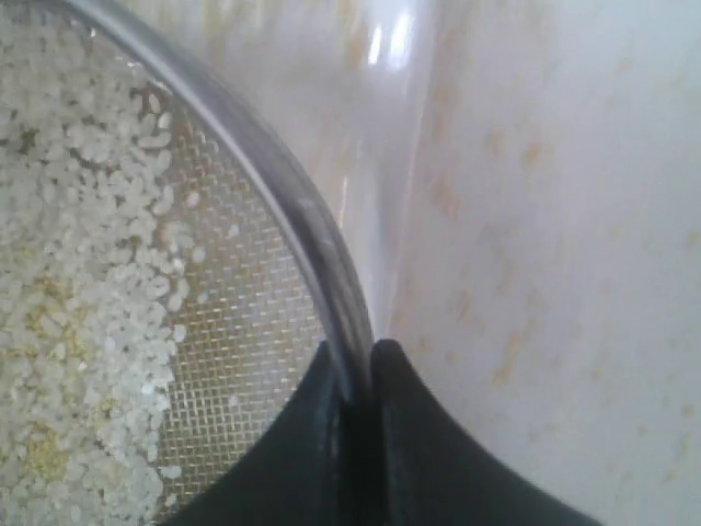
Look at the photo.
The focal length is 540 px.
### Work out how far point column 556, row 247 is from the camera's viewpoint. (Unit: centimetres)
14.7

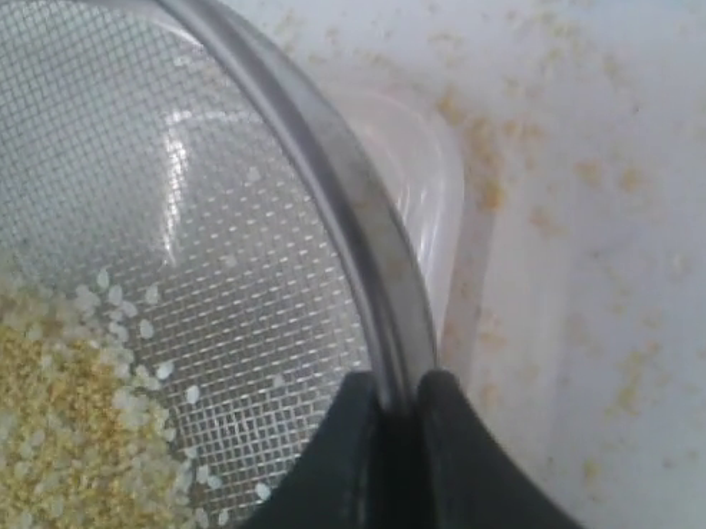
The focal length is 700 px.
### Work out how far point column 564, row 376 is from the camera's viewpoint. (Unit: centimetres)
18.4

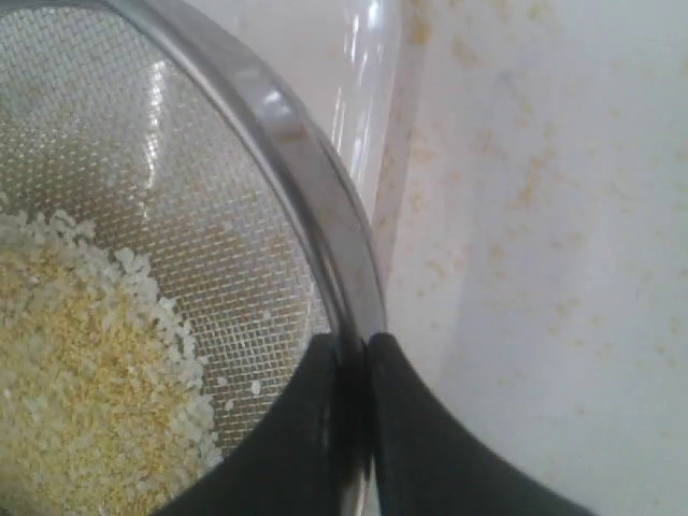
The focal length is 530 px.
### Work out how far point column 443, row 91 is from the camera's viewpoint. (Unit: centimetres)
16.9

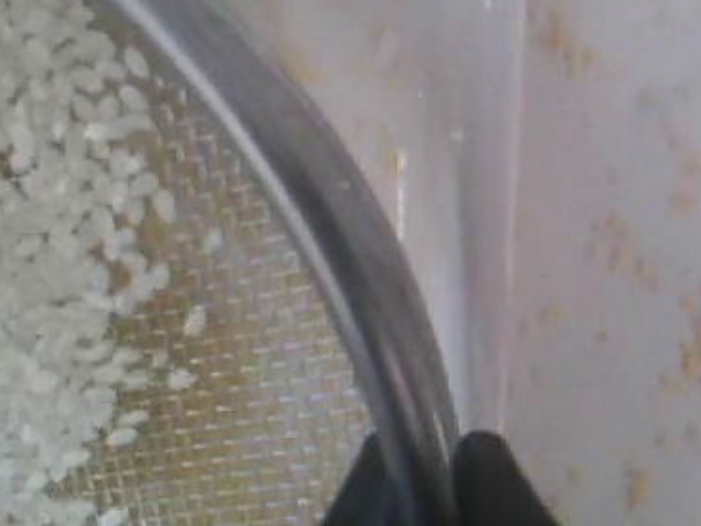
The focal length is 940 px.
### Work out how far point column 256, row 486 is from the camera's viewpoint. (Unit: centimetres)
14.8

